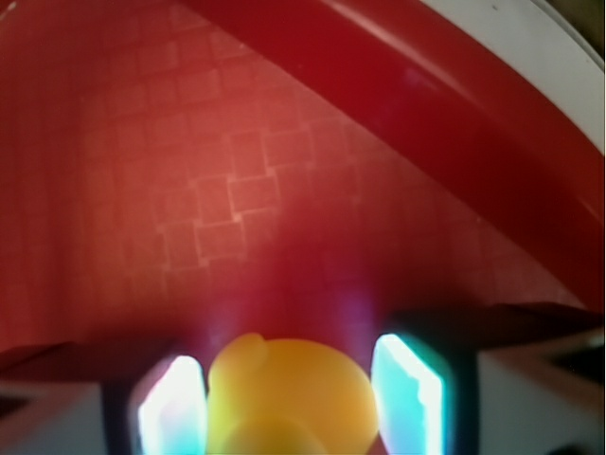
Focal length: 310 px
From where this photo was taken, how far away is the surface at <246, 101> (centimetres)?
Around 7.6 centimetres
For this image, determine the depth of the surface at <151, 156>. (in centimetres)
Around 7.7 centimetres
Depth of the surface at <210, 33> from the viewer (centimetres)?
Around 7.5 centimetres
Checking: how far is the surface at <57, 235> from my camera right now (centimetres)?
Around 7.9 centimetres
